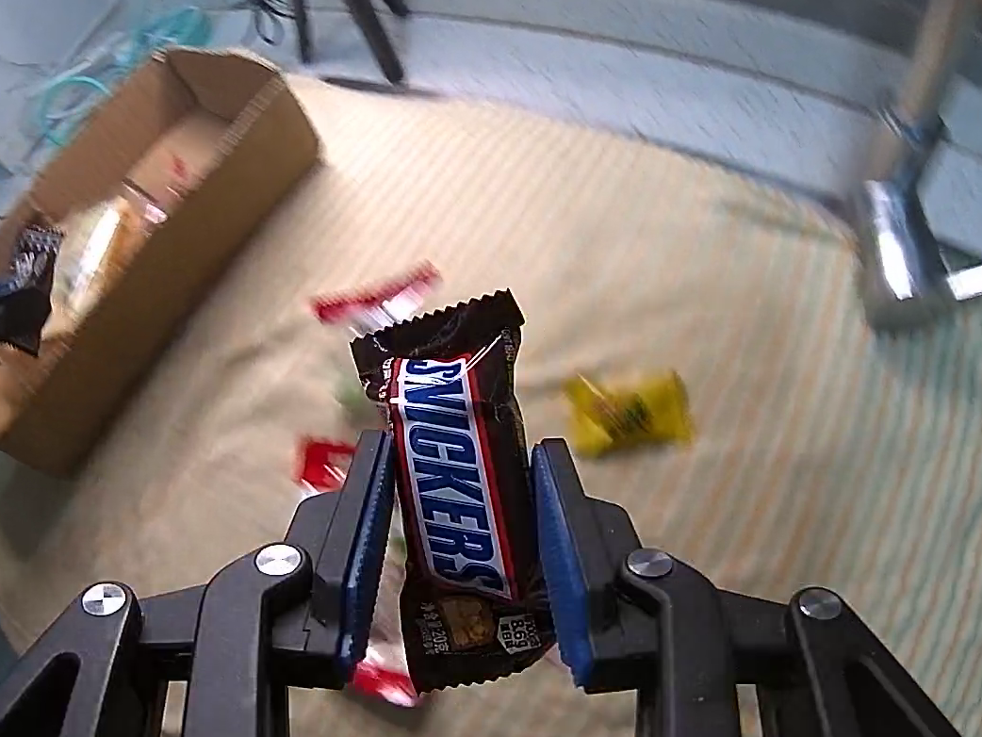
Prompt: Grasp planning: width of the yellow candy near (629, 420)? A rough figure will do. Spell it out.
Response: Three centimetres.

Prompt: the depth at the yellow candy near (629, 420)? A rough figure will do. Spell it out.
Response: Twenty-two centimetres.

